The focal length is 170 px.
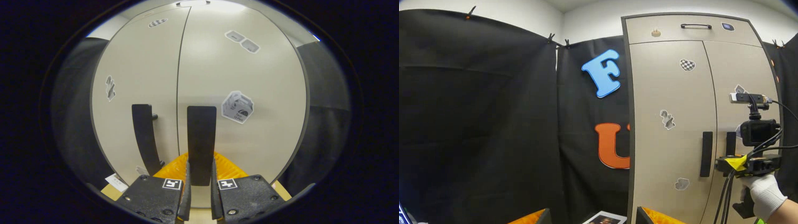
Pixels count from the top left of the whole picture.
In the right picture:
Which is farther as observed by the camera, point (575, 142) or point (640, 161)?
point (575, 142)

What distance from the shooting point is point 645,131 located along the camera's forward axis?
491mm

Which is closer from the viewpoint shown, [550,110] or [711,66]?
[711,66]

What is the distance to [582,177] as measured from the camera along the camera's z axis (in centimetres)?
109.4

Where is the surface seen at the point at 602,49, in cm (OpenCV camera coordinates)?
(3.2, -51.1, 115.9)

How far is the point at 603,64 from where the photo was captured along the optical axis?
1.143 meters

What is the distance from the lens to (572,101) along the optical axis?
117.1 centimetres

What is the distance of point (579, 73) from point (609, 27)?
0.750m

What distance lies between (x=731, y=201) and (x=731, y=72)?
18.59 inches

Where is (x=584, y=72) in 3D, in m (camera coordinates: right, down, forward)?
(-0.098, -0.325, 1.207)

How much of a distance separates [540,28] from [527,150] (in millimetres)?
1362

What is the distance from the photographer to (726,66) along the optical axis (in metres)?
0.417

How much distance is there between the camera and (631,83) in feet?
1.714

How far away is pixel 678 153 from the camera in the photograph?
0.450m

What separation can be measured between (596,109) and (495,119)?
63.2 cm

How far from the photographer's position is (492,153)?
0.727 m

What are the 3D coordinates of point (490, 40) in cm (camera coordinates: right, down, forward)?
(-57.9, -47.7, 73.3)

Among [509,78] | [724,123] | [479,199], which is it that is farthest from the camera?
[509,78]

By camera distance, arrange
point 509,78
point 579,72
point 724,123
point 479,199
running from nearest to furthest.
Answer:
point 724,123 < point 479,199 < point 509,78 < point 579,72

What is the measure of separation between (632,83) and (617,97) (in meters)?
0.549

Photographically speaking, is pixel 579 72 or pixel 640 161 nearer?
pixel 640 161

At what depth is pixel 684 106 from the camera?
0.460m

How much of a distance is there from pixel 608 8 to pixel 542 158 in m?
1.793
